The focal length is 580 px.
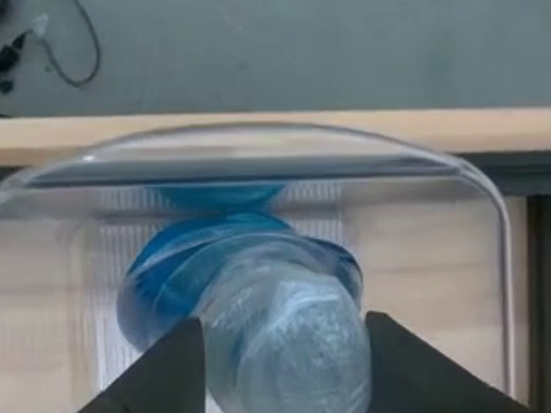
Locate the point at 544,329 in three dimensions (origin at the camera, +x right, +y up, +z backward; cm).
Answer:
(12.4, -5.7, -27.7)

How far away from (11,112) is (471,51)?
87.5 cm

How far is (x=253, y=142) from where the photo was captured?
0.18 metres

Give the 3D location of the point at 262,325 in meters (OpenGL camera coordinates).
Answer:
(-0.002, -0.019, -0.093)

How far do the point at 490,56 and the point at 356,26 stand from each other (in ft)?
0.89

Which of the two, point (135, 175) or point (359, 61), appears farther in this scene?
point (359, 61)

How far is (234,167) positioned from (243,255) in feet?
0.20

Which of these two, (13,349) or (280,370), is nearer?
(280,370)

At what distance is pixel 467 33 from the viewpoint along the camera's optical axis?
1178 mm

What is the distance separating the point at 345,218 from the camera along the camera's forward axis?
0.27m

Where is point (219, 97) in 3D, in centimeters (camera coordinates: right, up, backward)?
(-10.6, 20.0, -109.3)

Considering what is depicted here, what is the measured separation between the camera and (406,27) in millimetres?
1157

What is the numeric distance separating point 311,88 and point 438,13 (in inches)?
11.36

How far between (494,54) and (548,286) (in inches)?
39.86

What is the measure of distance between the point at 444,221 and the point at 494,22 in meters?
1.03

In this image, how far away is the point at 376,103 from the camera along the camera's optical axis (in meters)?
1.15

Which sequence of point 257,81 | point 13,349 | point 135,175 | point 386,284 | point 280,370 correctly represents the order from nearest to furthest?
point 280,370, point 135,175, point 13,349, point 386,284, point 257,81

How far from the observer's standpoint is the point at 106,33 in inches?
41.69

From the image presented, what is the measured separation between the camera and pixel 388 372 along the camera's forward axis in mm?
83

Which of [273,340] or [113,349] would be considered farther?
[113,349]

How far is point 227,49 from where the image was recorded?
1.10 metres

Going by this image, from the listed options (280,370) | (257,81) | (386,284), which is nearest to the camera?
(280,370)

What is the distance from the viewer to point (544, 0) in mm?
1206
